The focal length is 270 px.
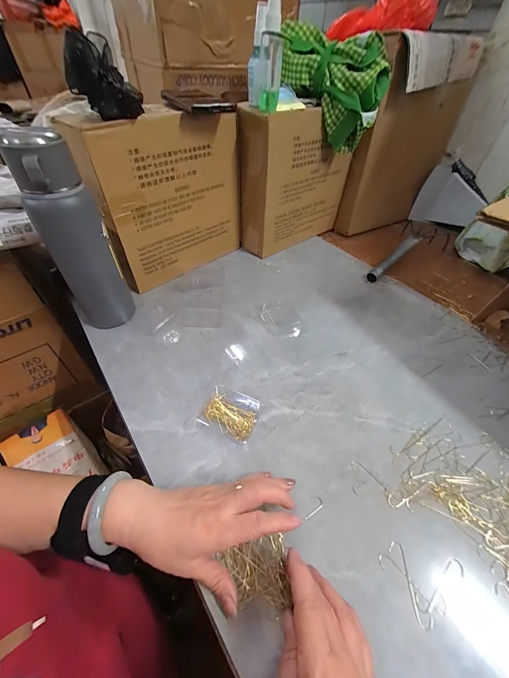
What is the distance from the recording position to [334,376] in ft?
1.379

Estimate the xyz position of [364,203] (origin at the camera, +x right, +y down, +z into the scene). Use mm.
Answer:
(296, -365, 723)

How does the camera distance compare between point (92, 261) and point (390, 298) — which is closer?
point (92, 261)

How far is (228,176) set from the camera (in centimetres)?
54.7

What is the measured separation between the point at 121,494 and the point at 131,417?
0.127 metres

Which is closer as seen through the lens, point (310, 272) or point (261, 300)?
point (261, 300)

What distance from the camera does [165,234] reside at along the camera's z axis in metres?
0.518

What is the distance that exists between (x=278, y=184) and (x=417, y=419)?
1.629 ft

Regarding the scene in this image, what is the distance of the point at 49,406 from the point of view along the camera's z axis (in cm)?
67.8

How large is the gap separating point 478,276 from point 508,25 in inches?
21.88

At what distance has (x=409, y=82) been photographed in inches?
20.85

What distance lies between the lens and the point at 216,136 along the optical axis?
478mm

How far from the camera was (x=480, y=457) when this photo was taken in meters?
0.343

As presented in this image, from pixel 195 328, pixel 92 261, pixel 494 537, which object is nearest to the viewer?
pixel 494 537

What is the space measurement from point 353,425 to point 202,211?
485mm

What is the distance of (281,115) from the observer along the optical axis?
0.471 metres

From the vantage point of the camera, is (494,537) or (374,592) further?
(494,537)

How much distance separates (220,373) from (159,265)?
0.278 meters

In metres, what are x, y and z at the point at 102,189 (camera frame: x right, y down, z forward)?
(-0.233, -0.230, 0.412)

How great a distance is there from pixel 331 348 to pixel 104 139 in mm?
462

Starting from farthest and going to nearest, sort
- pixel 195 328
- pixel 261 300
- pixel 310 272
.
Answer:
pixel 310 272 → pixel 261 300 → pixel 195 328

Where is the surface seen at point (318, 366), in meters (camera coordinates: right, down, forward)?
(0.103, 0.044, 0.435)

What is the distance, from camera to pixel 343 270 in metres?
0.635
